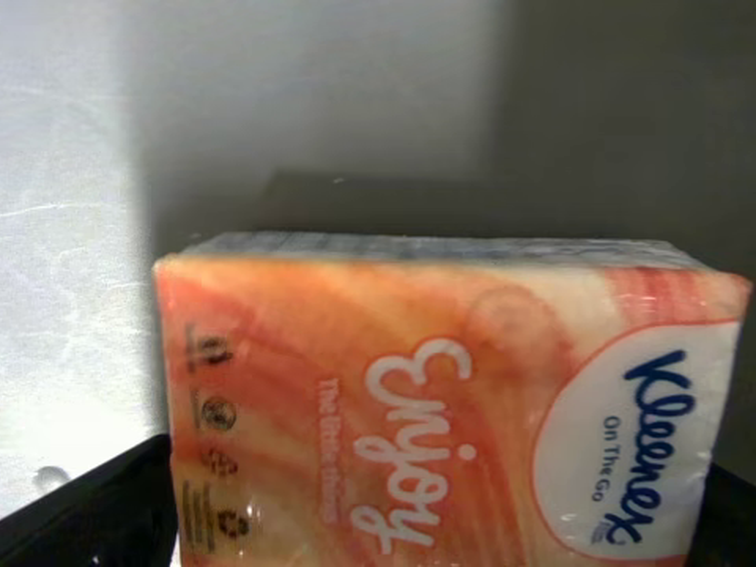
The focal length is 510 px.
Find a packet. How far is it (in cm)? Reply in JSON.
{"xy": [446, 394], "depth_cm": 6.6}
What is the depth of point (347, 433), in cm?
6.8
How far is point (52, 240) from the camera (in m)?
0.085
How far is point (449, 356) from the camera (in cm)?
6.5
